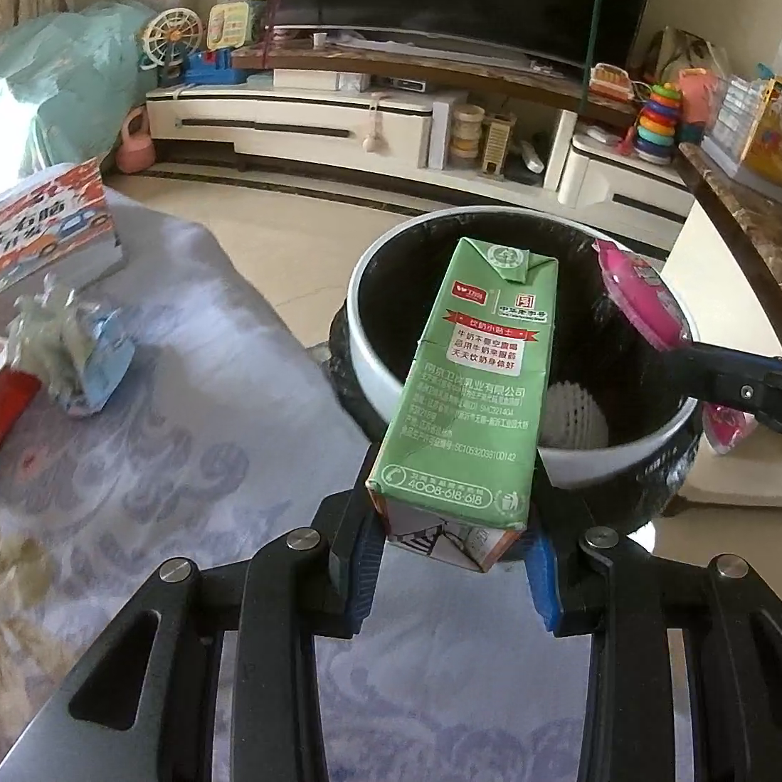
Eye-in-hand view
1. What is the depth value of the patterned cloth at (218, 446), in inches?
7.1 inches
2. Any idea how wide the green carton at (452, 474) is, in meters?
0.031 meters
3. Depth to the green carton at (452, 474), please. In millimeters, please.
86 millimeters
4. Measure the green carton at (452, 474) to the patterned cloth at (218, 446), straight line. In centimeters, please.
14.0 centimeters
